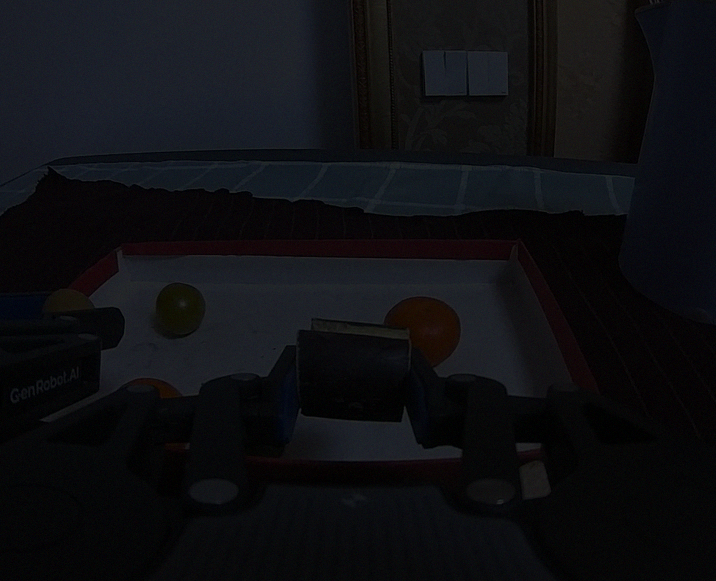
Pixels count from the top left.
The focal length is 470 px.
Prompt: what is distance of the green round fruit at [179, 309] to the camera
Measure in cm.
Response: 28.4

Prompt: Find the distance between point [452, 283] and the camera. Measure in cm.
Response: 33.6

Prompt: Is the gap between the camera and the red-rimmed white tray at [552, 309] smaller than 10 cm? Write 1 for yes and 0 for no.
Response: 0

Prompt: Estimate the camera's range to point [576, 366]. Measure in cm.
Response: 21.4

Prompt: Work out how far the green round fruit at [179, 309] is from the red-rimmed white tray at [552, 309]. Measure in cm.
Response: 22.5

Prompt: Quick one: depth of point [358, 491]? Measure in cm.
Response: 6.1

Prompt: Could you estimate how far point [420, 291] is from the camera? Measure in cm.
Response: 33.0

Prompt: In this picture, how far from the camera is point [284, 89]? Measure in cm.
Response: 90.8

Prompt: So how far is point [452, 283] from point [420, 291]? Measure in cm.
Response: 2.5

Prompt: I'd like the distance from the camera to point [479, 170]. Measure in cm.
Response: 54.0

